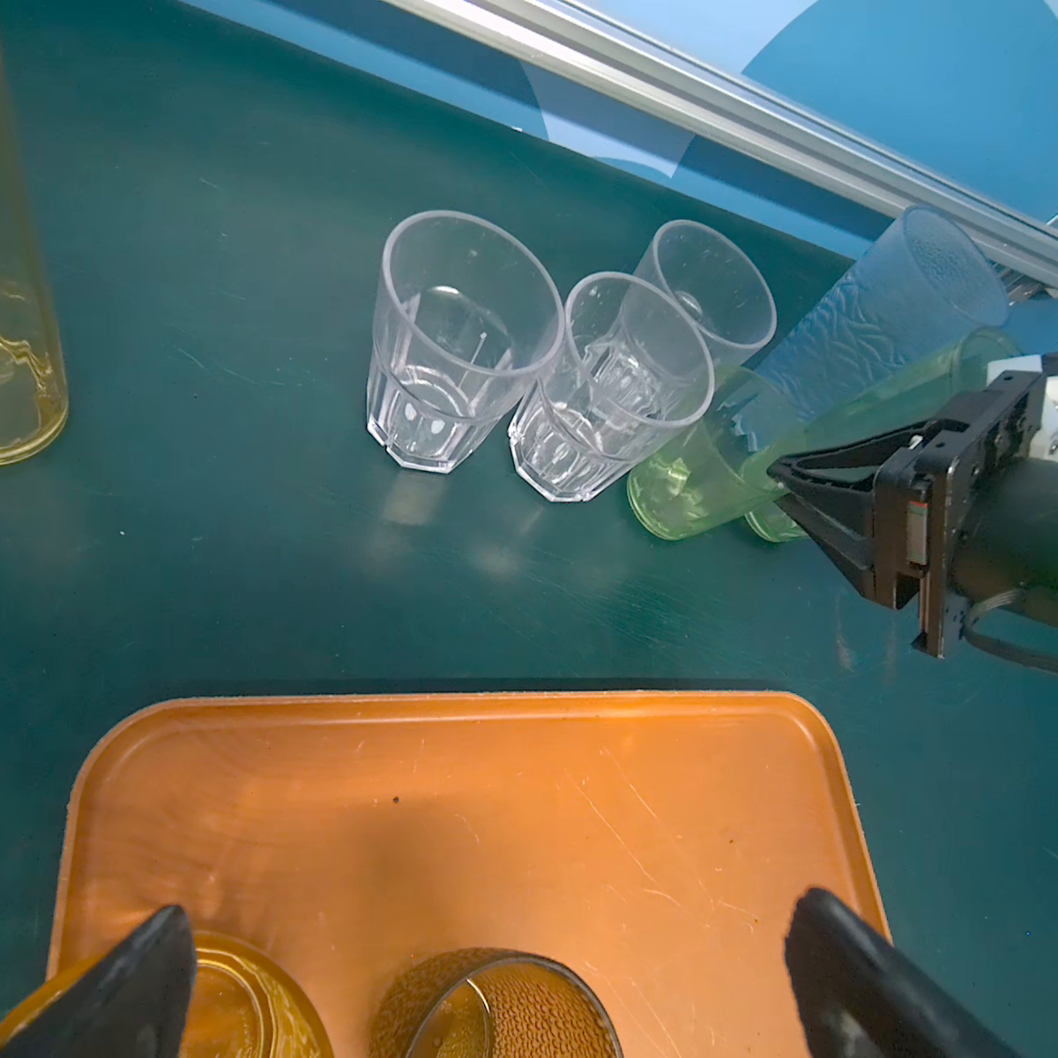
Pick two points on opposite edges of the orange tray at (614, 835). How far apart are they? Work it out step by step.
Real size ≈ 37.9 cm
Opposite edges: (60, 875), (873, 875)
Apparent size = 873 − 60 = 813 px
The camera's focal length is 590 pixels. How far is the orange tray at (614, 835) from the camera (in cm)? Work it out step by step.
Depth = focal length × real size ÷ apparent size = 590 × 37.9 ÷ 813 = 27.5 cm
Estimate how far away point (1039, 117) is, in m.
0.506
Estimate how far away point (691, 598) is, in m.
0.357
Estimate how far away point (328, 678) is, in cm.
26.2
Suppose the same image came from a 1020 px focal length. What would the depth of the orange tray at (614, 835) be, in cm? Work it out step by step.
Depth = focal length × real size ÷ apparent size = 1020 × 37.9 ÷ 813 = 47.5 cm
